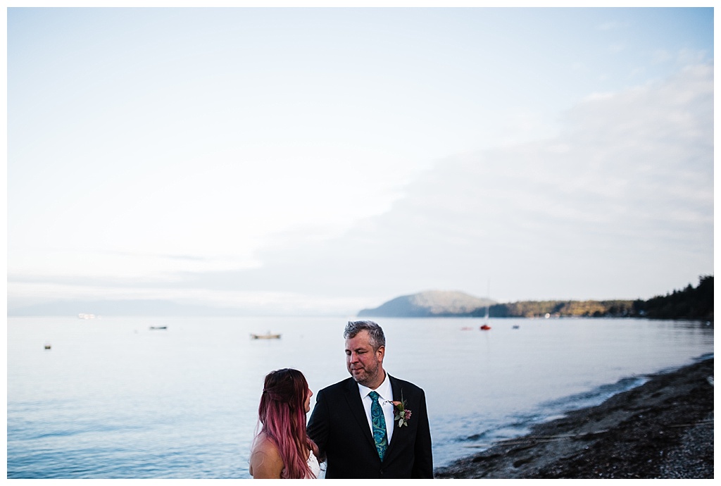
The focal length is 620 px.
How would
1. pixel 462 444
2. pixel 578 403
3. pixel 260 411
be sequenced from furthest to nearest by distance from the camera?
pixel 578 403, pixel 462 444, pixel 260 411

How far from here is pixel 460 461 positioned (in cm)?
961

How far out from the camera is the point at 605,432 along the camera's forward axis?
1034 cm

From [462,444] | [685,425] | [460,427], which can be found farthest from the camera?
[460,427]

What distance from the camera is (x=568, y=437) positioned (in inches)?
419

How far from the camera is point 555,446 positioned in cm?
974

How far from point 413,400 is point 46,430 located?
57.7ft

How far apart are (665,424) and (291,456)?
9.94m

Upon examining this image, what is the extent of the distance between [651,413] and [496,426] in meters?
3.23

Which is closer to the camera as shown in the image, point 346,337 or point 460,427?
point 346,337

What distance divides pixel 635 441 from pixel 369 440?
7.79 m

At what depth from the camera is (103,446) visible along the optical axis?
14406 mm

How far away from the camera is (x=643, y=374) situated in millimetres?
22891

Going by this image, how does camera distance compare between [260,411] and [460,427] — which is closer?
[260,411]

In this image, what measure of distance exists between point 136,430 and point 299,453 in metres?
16.9

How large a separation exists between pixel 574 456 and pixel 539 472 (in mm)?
1094

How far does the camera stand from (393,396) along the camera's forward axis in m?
2.49

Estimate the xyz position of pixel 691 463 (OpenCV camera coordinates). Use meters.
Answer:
(3.69, 2.45, 6.85)

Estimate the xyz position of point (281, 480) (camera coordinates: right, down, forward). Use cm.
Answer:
(-28, 84, 218)

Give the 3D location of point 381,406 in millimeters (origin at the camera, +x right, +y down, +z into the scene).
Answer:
(87, 660, 2482)

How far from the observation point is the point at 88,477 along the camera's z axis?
1123 centimetres

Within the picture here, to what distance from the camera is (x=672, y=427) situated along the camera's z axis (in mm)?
9805
